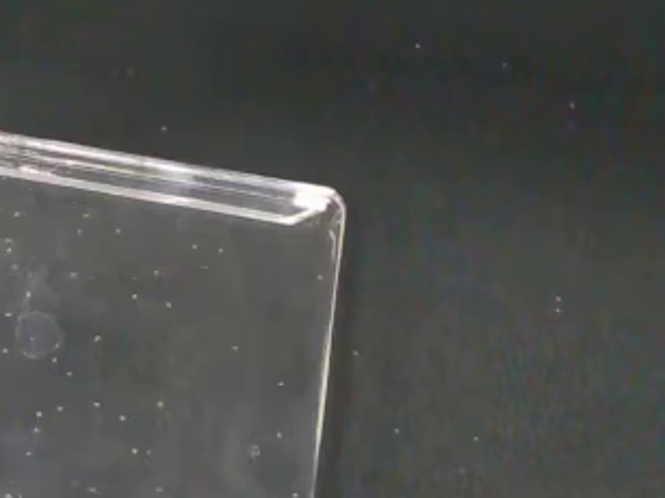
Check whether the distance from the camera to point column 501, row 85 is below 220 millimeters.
no

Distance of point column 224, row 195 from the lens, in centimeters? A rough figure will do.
31 centimeters

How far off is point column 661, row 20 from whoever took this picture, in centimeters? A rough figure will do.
37 centimeters

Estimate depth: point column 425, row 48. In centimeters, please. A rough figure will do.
35 centimeters

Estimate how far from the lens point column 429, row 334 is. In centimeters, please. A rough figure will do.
29 centimeters

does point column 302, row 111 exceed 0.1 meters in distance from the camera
yes

